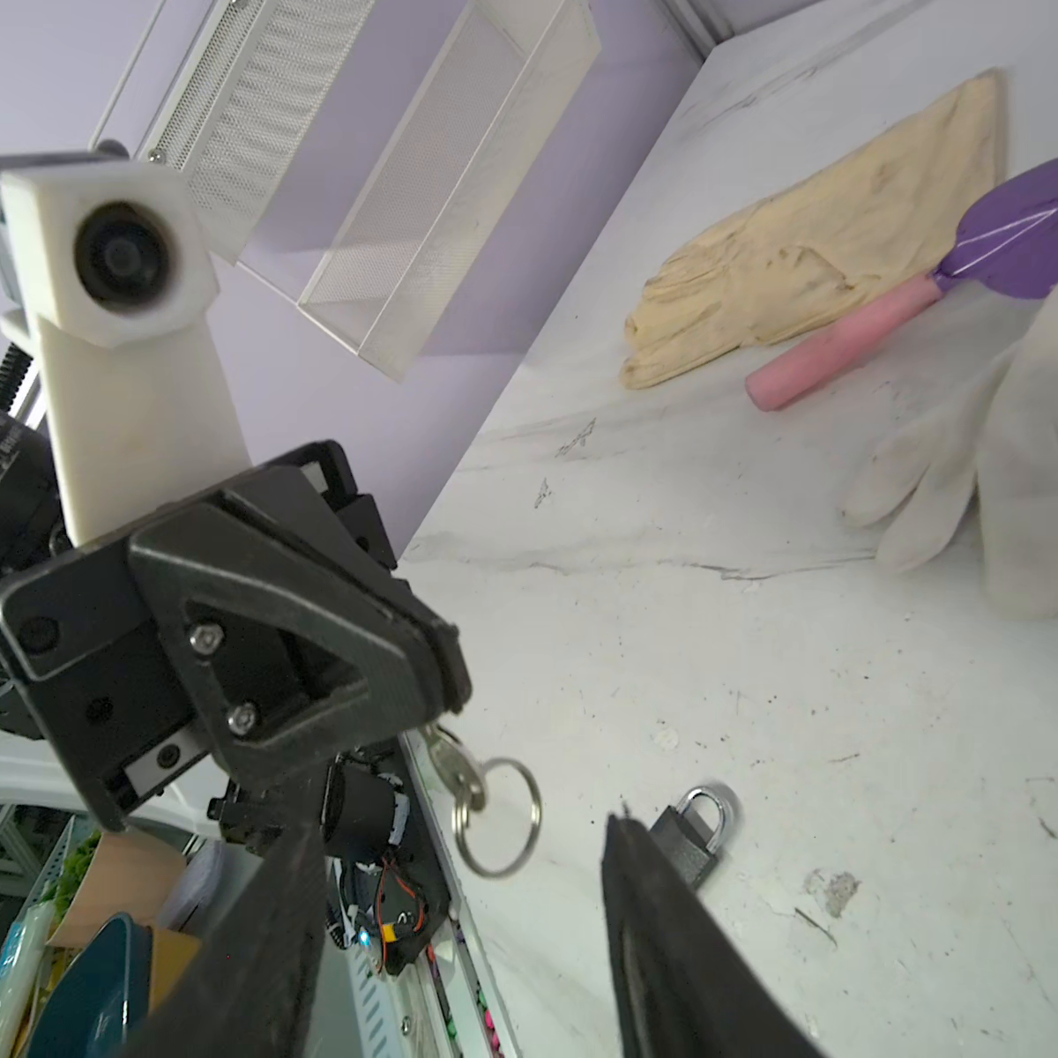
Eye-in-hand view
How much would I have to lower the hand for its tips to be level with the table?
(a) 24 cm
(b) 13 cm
a
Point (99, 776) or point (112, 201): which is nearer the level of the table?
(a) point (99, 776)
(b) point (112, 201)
a
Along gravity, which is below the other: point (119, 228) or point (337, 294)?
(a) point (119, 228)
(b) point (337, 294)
b
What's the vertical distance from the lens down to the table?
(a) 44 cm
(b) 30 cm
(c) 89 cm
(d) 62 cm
b
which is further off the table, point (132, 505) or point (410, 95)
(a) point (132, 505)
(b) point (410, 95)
a
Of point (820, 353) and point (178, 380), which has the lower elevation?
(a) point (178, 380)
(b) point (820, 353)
b
